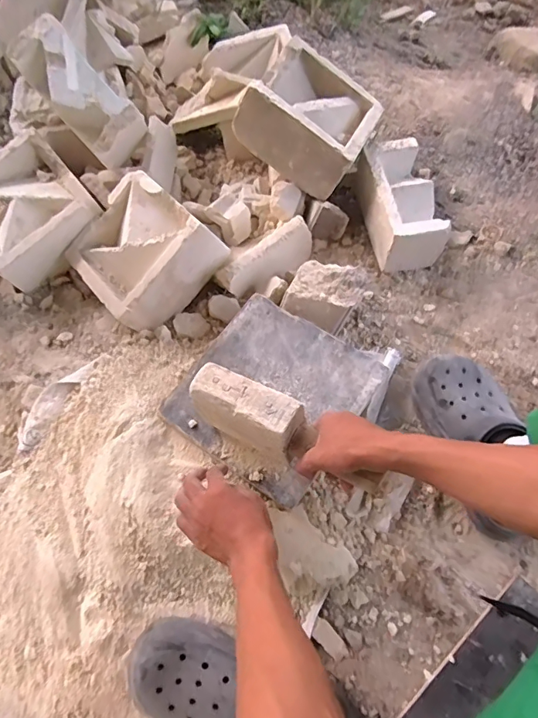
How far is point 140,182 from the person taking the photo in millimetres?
768

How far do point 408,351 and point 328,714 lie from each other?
1.857ft

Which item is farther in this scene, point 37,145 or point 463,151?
point 463,151

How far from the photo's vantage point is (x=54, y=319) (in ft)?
2.705

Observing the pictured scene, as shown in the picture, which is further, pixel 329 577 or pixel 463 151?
pixel 463 151

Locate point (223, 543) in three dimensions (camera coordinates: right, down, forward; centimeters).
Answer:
(-4.9, 20.0, 48.4)

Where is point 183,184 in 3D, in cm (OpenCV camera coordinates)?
(-16.5, -33.6, 92.4)

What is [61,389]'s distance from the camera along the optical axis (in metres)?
0.728

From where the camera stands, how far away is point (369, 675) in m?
0.561

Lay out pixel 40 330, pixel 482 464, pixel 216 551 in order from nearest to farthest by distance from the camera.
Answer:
pixel 482 464
pixel 216 551
pixel 40 330

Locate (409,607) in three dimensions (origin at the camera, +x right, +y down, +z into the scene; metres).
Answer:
(0.189, 0.335, 0.595)

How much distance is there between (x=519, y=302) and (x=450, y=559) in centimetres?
43.4

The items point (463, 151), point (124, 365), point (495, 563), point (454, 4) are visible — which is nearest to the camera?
point (495, 563)

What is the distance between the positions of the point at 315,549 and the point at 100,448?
32.9 cm

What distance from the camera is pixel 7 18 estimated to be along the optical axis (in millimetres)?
874

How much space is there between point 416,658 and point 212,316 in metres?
0.579

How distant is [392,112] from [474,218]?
0.299 metres

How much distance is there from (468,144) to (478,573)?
78.1cm

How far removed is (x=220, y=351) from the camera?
69.5cm

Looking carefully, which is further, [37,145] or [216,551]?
[37,145]

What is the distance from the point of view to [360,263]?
0.854 m

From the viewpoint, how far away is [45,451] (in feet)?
2.256

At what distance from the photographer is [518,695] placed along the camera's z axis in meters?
0.340
